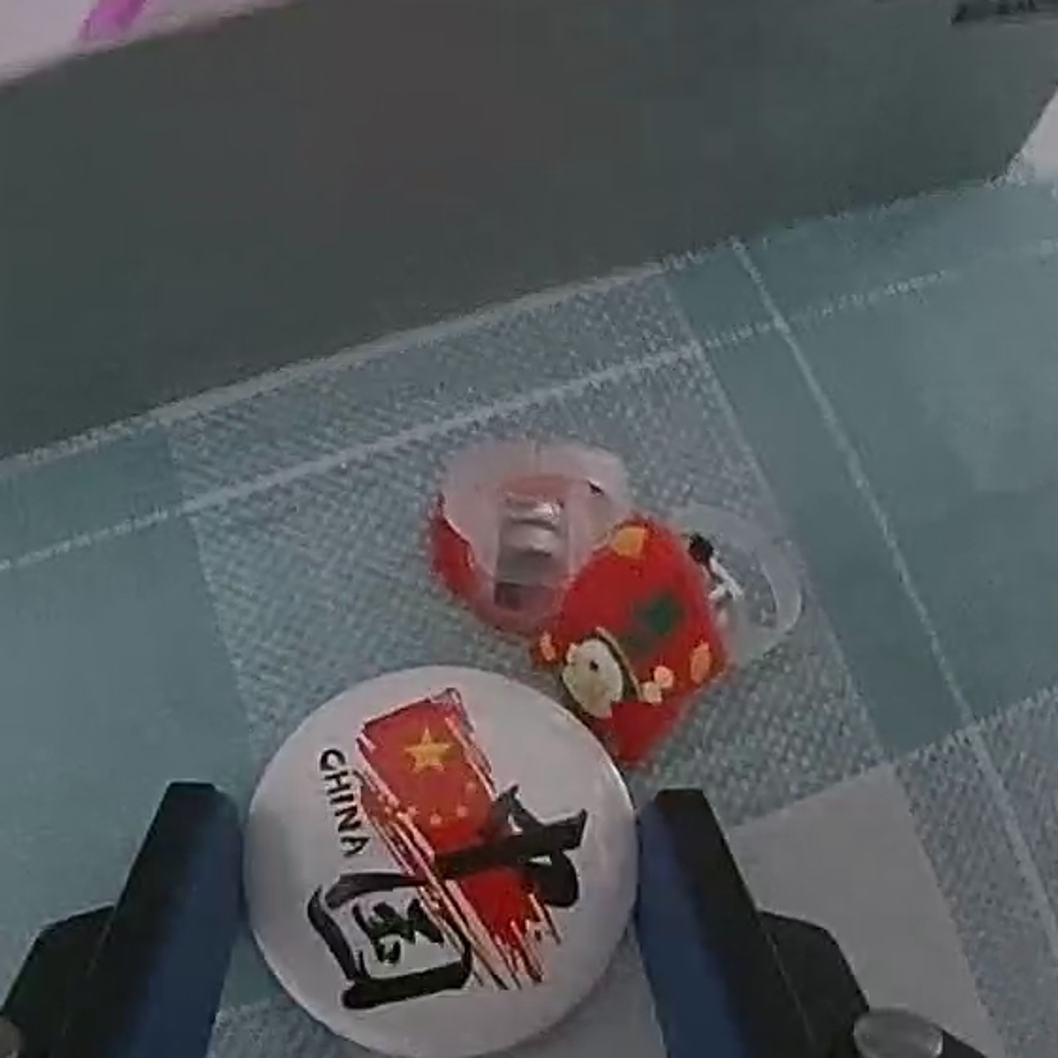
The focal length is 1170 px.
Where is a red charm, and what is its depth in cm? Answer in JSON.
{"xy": [635, 637], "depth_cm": 12.0}
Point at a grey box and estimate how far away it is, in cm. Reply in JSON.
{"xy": [89, 237], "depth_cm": 11.2}
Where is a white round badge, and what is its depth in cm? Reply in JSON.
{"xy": [435, 841], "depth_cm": 11.7}
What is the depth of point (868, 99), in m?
0.13
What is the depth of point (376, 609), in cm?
13.9
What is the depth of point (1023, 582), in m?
0.14
